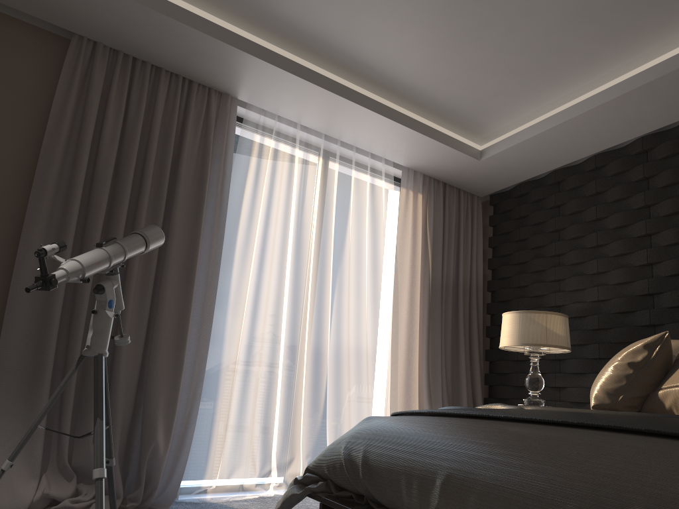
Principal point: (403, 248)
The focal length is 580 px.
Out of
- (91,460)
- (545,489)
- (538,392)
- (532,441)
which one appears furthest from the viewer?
(538,392)

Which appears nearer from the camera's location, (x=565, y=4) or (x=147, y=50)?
(x=565, y=4)

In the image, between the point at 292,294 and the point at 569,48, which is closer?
the point at 569,48

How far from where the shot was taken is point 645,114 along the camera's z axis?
3723 millimetres

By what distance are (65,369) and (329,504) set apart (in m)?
1.67

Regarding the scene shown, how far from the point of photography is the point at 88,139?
3.17 meters

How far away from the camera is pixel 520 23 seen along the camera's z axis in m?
3.21

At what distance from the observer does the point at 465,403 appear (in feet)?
15.3

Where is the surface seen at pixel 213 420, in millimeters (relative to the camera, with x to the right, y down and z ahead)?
(-1132, 1024, 3476)

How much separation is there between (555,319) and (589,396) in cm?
71

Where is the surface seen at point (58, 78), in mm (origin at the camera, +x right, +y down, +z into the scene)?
(-1923, -949, 3253)

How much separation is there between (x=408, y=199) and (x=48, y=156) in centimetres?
257

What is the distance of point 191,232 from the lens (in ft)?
11.4

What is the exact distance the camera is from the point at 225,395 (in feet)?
11.6

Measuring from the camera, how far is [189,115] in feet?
11.8

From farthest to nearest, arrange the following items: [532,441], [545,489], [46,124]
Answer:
1. [46,124]
2. [532,441]
3. [545,489]

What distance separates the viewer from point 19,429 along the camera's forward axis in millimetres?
2760

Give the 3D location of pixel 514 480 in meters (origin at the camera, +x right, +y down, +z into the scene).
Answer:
(0.28, 0.59, 1.48)

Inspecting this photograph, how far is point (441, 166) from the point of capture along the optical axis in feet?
15.6

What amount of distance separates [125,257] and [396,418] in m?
1.43

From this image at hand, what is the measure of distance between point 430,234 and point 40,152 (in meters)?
2.80

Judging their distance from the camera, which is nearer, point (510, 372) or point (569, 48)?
point (569, 48)

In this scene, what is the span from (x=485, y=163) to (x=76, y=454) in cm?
334
